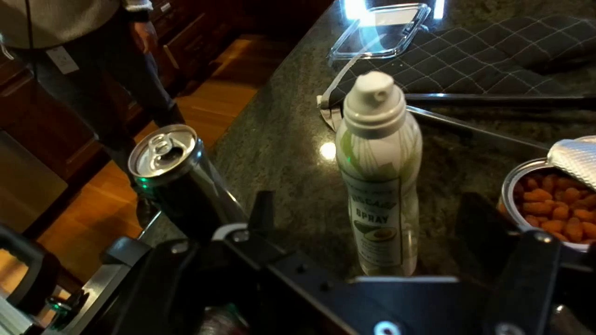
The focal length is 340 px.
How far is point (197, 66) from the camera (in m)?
2.41
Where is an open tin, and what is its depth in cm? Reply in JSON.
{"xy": [507, 190], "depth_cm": 28.6}
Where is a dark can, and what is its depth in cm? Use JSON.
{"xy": [195, 200], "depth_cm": 27.3}
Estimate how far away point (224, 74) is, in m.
2.29
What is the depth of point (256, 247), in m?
0.11
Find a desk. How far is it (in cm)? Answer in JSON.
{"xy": [288, 135], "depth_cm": 47.5}
